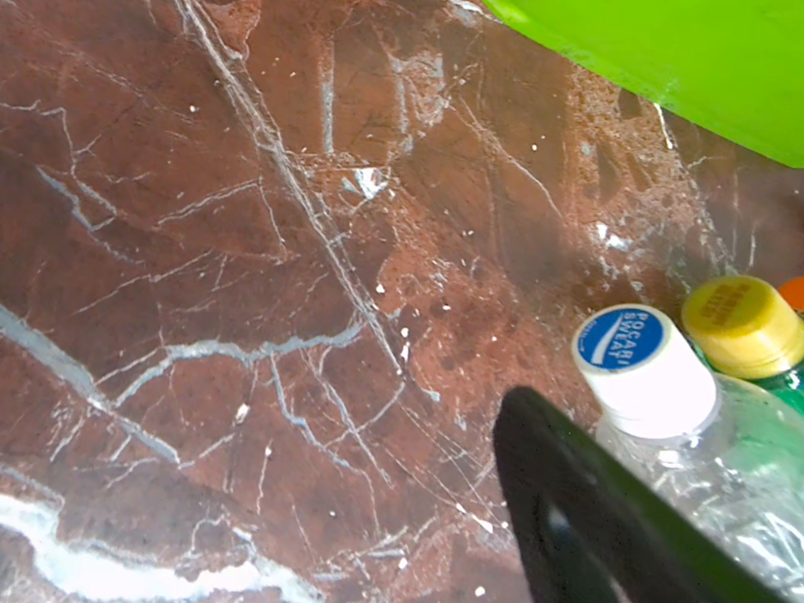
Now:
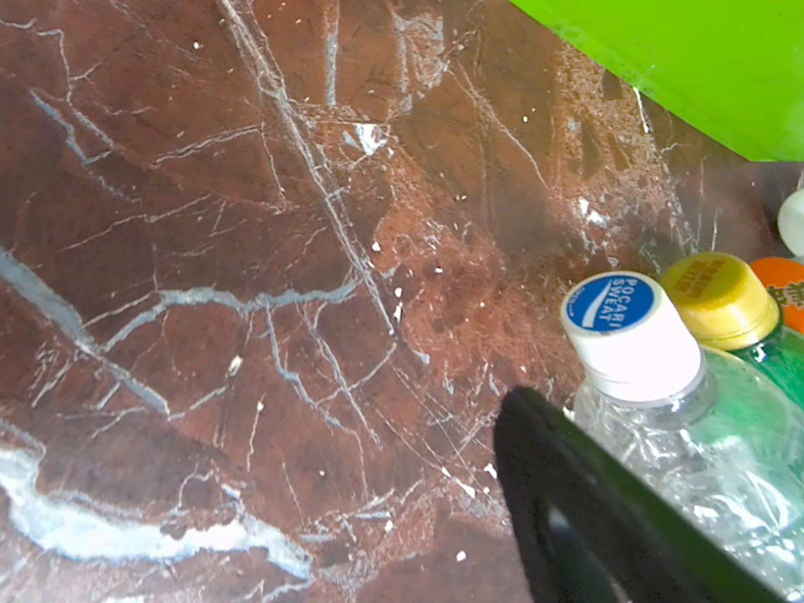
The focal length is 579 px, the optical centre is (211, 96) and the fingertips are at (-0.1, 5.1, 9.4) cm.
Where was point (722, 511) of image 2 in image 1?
[743, 553]
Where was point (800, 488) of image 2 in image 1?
out of view
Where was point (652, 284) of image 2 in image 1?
[662, 319]
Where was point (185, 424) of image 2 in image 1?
[195, 472]
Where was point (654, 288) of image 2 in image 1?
[663, 322]
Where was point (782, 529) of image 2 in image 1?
out of view
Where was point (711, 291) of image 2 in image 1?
[736, 318]
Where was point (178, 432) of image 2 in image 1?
[188, 480]
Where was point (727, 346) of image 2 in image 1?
[755, 375]
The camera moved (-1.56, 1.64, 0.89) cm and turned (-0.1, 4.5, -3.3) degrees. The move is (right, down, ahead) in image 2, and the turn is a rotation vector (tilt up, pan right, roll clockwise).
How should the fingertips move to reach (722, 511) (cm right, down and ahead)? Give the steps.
Match in image 1: (743, 553)
Lens distortion: small
With the camera's turn undone = (743, 553) rotated by (0.1, -4.5, 3.3) degrees = (639, 549)
Disparity in x = 639 − 722 = -83 px
Pixels from centre = 639 − 211 = 428 px
Depth = (focal length × move right − pixels from centre × move ahead) ÷ disparity = (579 × (-1.56) − 428 × 0.89) ÷ (-83) = (-903.24 − 380.92) ÷ (-83) = -1284.16 ÷ (-83) = 15.5 cm
Right of the camera ≈ 13.7 cm
Down from the camera ≈ 10.5 cm
From the fingertips = (right, down, depth) − fingertips = (13.7, 10.5, 15.5) − (-0.1, 5.1, 9.4) = (13.8, 5.4, 6.1) cm
Between the fingers? no
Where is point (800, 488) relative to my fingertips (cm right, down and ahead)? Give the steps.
Match in image 1: out of view, so can't triangulate
Depth by eye ≈ 16.0 cm
Right of the camera ≈ 16.3 cm
Down from the camera ≈ 10.2 cm
From the fingertips = (right, down, depth) − fingertips = (16.3, 10.2, 16.0) − (-0.1, 5.1, 9.4) = (16.4, 5.1, 6.6) cm
Between the fingers? no
